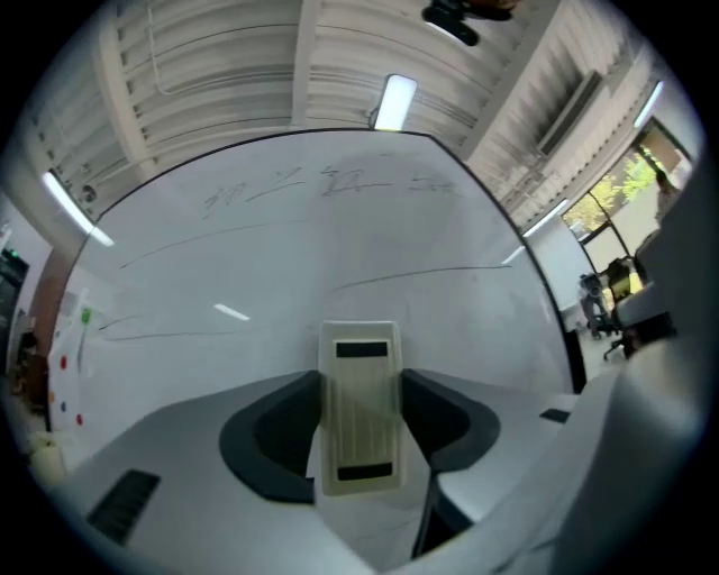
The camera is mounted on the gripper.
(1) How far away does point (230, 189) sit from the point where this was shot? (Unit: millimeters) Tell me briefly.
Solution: The z-distance from the camera to point (230, 189) is 238 mm.
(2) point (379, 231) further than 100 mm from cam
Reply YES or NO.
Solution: YES
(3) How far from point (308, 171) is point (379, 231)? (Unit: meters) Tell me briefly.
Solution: Going straight from point (379, 231) to point (308, 171) covers 0.188 m.
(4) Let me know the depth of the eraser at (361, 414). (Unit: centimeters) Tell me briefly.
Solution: The depth of the eraser at (361, 414) is 8.8 cm.
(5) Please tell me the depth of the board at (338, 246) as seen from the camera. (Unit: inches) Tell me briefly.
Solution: From where the picture was taken, the board at (338, 246) is about 7.8 in away.
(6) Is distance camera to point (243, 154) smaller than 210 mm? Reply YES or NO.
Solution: NO
